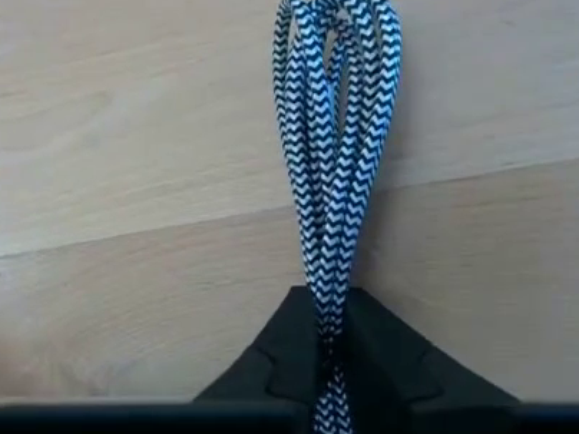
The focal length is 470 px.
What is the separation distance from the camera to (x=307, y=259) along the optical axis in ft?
0.341

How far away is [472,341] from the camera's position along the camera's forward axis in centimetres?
10.5

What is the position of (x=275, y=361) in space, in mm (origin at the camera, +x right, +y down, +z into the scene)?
(-2, 22, 69)

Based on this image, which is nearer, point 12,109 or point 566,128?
point 566,128

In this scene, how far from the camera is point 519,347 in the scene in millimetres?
101

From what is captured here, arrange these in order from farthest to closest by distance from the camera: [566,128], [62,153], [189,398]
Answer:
[62,153] > [189,398] > [566,128]

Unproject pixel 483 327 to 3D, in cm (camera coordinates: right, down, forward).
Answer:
(4.4, 2.5, 10.4)

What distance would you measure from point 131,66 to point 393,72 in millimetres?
84

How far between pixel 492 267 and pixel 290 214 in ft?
0.165

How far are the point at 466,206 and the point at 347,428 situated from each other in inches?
2.21

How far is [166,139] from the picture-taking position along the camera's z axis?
0.138 m

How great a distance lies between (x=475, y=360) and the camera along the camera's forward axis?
4.11 inches

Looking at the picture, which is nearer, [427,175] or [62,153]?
[427,175]

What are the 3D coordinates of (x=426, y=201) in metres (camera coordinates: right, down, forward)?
(0.032, -0.004, 0.110)

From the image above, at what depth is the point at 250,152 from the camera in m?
0.128

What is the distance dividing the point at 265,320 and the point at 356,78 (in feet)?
0.214

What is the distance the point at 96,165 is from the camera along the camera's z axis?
0.147 metres

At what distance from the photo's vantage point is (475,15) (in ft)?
0.355

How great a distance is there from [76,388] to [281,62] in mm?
118

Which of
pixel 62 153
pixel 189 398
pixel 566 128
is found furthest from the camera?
pixel 62 153

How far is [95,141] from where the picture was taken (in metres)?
0.148

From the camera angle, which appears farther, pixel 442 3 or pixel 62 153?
pixel 62 153
